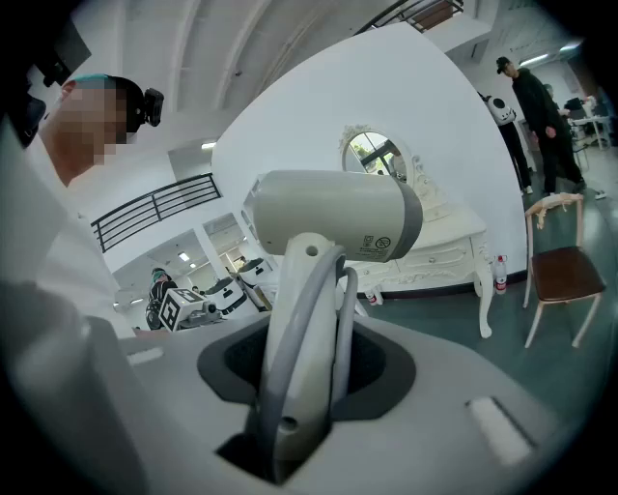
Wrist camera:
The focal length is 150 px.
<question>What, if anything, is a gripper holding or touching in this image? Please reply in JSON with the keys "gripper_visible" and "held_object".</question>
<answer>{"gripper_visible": false, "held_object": null}</answer>
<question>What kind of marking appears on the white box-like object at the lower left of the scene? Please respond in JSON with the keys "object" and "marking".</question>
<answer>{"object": "white box-like object", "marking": "black-and-white square marker pattern"}</answer>
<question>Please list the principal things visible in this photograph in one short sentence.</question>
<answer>The photograph shows a pale cylindrical device with cables, an ornate white dressing table with a mirror, a chair, a bottle, railings and several people.</answer>
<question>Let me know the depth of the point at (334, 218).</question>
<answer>10.4 cm</answer>
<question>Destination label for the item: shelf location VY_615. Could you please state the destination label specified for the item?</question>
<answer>Shelf location VY_615.</answer>
